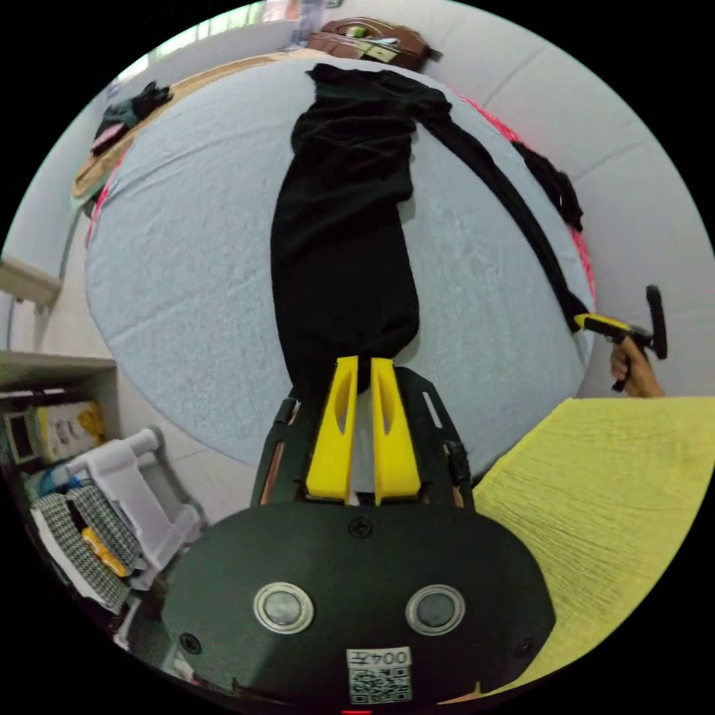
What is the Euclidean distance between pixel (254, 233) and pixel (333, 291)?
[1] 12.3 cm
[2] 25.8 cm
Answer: [1] 12.3 cm
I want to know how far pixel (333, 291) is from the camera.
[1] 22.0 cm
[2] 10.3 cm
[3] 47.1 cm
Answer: [1] 22.0 cm
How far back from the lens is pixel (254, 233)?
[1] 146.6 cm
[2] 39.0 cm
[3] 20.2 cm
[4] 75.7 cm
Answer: [3] 20.2 cm
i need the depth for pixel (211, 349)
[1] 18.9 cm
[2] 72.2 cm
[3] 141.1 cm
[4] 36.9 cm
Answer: [1] 18.9 cm
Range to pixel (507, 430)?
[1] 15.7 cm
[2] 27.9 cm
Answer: [2] 27.9 cm
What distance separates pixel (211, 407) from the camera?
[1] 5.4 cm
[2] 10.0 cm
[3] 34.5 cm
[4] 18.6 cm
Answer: [4] 18.6 cm
